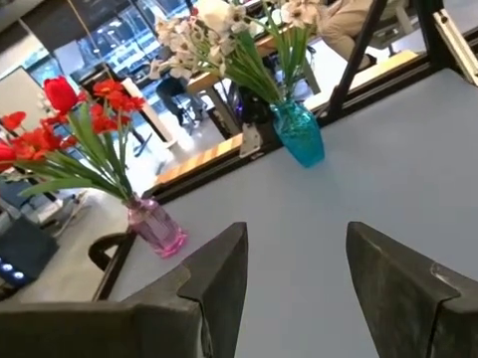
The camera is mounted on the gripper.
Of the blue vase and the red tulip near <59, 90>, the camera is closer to the red tulip.
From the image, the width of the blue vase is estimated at six centimetres.
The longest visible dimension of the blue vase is twelve centimetres.
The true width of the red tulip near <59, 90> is three centimetres.
